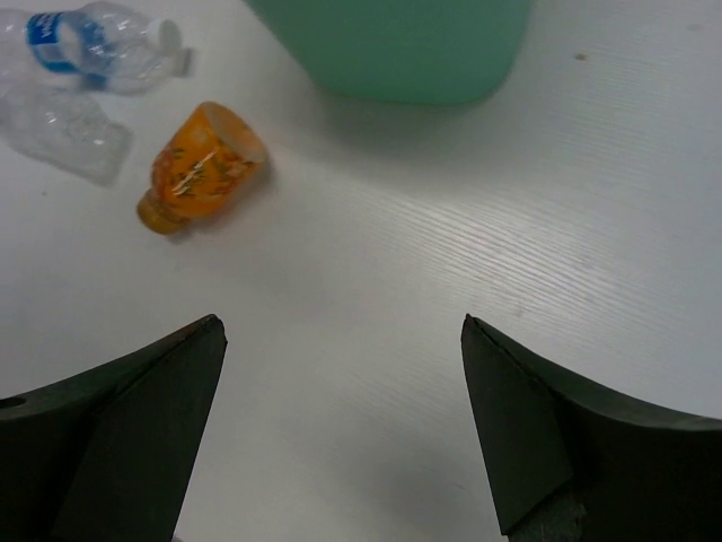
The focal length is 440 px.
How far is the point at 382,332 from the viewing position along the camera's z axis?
34.1cm

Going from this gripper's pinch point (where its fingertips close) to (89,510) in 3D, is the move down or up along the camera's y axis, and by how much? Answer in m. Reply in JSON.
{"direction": "down", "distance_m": 0.024}

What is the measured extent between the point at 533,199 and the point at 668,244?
0.092 m

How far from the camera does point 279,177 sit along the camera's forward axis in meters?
0.387

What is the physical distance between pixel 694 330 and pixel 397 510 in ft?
0.772

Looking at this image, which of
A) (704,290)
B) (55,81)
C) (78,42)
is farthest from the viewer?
(55,81)

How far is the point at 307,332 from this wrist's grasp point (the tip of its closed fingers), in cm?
21.6

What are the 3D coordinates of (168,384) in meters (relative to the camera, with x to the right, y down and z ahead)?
(-0.047, 0.026, 0.106)

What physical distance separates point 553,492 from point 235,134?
337 millimetres

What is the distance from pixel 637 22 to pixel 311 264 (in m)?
0.301

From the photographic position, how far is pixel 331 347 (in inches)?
13.87

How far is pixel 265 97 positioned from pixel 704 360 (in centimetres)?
39.5

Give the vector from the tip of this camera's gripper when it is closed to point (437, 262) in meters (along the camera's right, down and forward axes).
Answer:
(0.064, -0.028, 0.187)

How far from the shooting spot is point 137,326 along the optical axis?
1.353 feet

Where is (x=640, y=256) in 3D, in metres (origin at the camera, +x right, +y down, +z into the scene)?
(0.188, -0.014, 0.296)

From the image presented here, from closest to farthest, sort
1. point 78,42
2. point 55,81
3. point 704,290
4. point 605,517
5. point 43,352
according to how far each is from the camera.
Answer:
point 605,517
point 704,290
point 78,42
point 43,352
point 55,81

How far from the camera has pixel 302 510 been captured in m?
0.342

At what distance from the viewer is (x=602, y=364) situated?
29.4 centimetres

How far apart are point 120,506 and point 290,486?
11.34 inches

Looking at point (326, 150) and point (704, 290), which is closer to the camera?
point (704, 290)

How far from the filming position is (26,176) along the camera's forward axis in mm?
484

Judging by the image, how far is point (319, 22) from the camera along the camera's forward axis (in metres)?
0.280

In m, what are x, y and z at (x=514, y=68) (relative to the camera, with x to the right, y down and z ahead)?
(0.119, -0.162, 0.338)

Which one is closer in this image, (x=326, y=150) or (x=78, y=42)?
(x=326, y=150)

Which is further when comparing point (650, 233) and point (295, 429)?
point (295, 429)

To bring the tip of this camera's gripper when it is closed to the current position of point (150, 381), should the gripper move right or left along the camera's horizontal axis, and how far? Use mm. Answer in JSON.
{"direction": "left", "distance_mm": 40}

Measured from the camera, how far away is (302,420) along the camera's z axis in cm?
35.1
